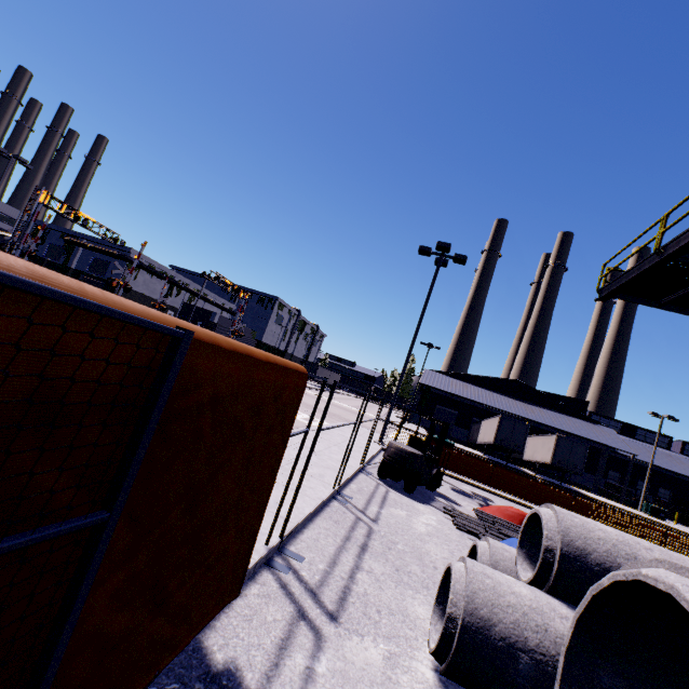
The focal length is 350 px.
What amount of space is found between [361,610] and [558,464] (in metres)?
33.5

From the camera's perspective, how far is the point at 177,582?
75.4 inches

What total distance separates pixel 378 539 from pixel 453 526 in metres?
3.12

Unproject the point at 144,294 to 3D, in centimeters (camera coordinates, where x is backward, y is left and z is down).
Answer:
(-5756, 3339, -829)

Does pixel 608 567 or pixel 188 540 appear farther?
pixel 608 567

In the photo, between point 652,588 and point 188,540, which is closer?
point 188,540

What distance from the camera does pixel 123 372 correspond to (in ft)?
3.70

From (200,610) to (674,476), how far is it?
64.8 meters

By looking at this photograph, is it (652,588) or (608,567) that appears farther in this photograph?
(608,567)

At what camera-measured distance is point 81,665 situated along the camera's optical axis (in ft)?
4.54

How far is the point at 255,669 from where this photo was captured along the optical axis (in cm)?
266

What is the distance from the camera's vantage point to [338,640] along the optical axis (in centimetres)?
325

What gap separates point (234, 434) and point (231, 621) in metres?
2.17

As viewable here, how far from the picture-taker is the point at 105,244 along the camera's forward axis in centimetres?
5370

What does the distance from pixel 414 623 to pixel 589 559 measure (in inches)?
79.0

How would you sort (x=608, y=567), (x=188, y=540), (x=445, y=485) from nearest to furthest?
1. (x=188, y=540)
2. (x=608, y=567)
3. (x=445, y=485)

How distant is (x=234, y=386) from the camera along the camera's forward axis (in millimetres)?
1869

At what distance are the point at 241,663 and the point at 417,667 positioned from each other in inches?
67.4

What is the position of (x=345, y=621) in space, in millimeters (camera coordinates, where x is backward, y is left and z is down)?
(-3551, -4, 2854)

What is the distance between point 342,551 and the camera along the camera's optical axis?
5.02 metres

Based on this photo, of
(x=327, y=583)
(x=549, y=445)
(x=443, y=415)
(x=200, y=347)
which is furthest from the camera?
(x=443, y=415)

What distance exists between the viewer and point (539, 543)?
4.40 m

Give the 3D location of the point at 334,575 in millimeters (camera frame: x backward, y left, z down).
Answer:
(-4324, 130, 2893)
